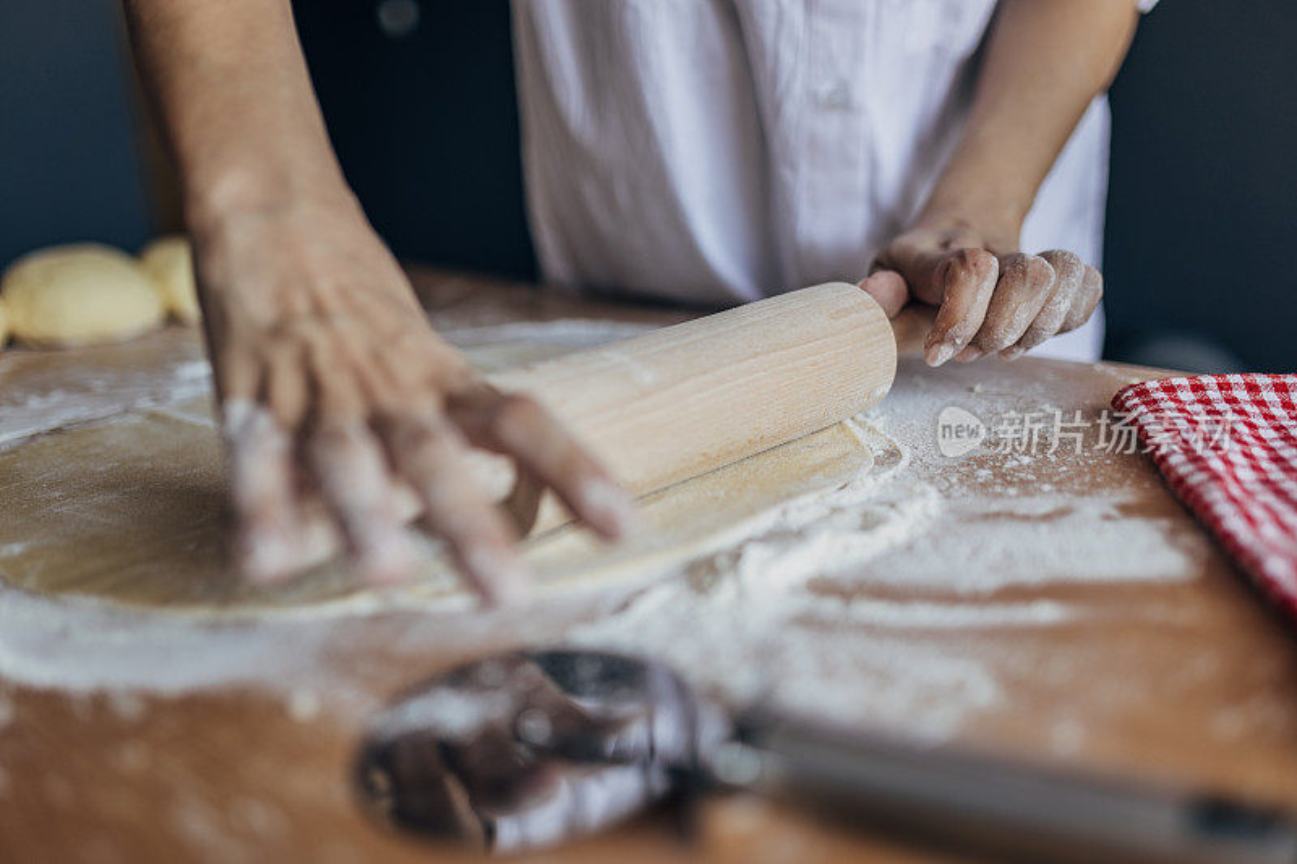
1. Please give distance of pixel x=182, y=73 from the wooden rolling pin at pixel x=710, y=389. No need to be exact.
243 millimetres
2. Depth estimate for the wooden rolling pin, please. No need to be exact.
583 millimetres
3. the depth at pixel x=182, y=73? No need to be exact.
591 millimetres
4. Along the viewing direction, how far away is pixel x=318, y=665? No need to be exact.
472 millimetres
